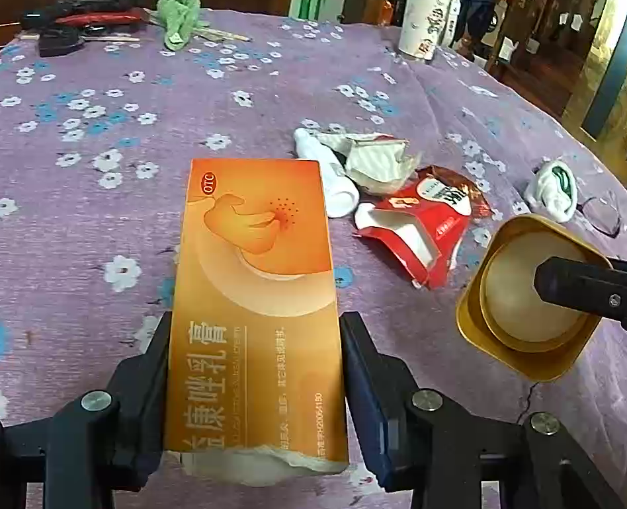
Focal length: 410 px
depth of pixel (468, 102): 556 mm
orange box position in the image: (258, 293)
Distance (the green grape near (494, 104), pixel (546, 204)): can't see any green grape
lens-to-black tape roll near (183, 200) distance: black tape roll not visible
